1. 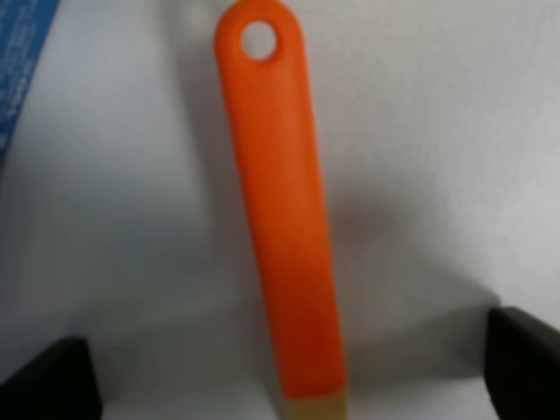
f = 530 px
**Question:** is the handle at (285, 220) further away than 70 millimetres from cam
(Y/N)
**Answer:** Y

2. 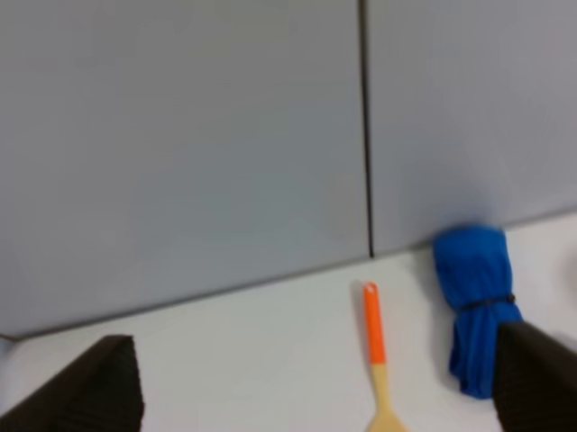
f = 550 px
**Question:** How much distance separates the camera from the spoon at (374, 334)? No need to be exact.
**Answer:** About 510 millimetres

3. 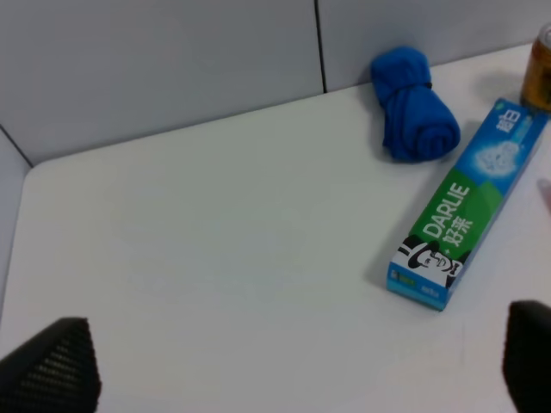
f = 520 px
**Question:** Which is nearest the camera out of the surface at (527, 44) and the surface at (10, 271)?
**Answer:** The surface at (10, 271)

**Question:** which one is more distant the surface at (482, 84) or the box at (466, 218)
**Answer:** The surface at (482, 84)

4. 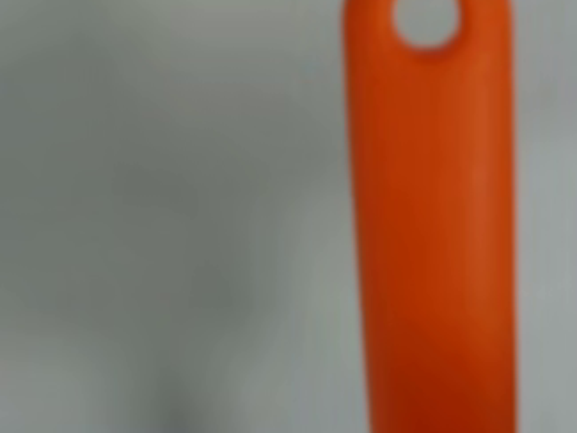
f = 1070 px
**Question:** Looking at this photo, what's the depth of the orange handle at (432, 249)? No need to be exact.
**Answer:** About 88 millimetres

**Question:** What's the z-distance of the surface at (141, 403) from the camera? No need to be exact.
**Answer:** About 171 millimetres

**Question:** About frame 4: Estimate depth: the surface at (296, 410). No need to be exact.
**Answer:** About 170 millimetres

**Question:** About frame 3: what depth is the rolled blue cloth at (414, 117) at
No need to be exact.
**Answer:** About 548 millimetres

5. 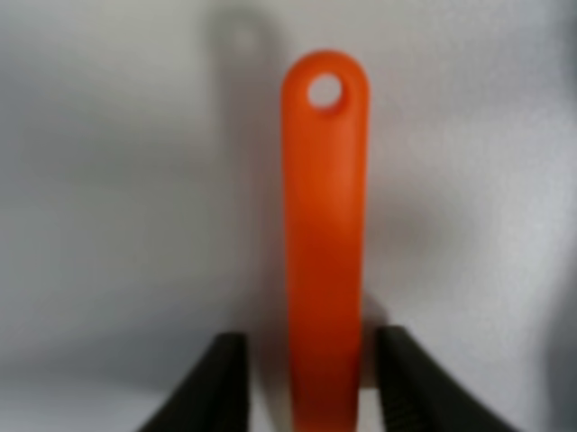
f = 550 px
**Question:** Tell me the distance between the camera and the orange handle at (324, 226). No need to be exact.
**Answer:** About 95 millimetres

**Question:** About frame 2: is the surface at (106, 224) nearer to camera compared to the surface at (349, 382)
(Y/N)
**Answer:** Y

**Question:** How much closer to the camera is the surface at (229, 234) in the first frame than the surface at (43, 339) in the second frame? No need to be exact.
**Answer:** 447 millimetres

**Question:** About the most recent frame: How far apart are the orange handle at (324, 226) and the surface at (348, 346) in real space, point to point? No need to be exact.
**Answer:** About 26 millimetres

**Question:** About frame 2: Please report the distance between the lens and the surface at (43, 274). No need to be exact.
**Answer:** About 450 millimetres

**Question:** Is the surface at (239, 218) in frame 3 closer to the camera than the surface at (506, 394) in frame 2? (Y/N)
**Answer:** N

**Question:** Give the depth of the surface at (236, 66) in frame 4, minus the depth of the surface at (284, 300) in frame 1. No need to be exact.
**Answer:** 63 millimetres

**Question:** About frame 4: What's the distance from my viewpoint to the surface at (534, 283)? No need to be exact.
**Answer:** About 165 millimetres

